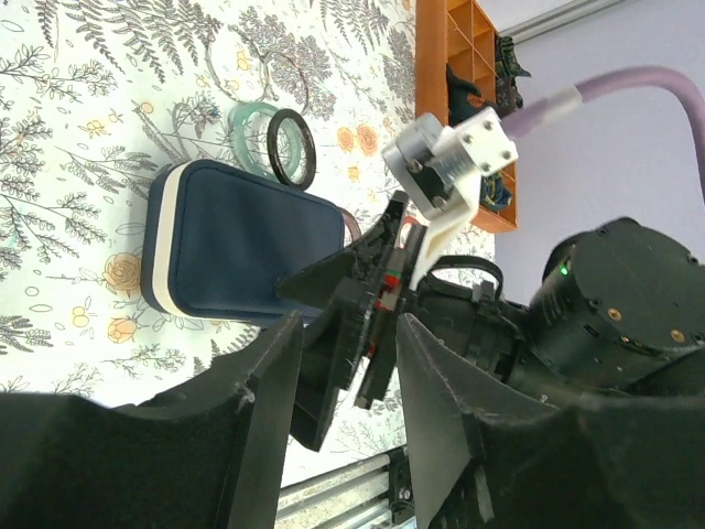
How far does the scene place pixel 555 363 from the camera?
0.188 meters

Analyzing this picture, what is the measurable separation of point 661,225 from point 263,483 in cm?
79.4

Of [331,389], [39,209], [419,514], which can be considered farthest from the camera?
[39,209]

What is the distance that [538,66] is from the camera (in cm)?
83.6

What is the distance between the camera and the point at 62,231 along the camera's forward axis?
0.875 feet

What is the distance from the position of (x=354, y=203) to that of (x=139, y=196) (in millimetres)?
241

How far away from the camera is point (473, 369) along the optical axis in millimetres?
96

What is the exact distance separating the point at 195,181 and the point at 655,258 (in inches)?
10.06

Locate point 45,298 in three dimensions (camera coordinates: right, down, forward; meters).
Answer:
(-0.189, 0.017, 0.258)

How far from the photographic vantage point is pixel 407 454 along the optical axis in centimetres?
52.6

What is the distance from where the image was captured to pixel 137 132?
1.005ft

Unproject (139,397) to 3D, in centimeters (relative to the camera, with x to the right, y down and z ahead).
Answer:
(-15.0, 8.8, 29.5)

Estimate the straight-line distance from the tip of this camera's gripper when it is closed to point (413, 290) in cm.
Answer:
6.8

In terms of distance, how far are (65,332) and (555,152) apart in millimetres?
816

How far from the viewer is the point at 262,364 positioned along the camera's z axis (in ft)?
0.322

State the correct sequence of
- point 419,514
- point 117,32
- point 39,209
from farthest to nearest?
point 117,32 → point 39,209 → point 419,514

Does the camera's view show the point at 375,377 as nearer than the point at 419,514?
No

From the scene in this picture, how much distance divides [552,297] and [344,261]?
15.1 cm

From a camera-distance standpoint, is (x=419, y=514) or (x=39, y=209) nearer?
(x=419, y=514)

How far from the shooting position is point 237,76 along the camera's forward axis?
37.7cm

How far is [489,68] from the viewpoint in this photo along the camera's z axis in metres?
0.709

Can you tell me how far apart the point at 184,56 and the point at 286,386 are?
0.318 metres

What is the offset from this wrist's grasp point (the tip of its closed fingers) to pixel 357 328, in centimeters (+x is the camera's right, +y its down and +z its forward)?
(0.5, 0.6, 3.0)

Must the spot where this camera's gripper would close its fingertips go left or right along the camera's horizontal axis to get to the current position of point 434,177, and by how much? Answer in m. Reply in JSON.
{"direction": "right", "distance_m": 0.038}

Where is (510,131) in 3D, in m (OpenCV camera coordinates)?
(0.061, -0.054, 0.166)

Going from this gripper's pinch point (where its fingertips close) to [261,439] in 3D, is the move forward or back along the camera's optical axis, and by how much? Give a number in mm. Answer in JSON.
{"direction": "back", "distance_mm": 56}
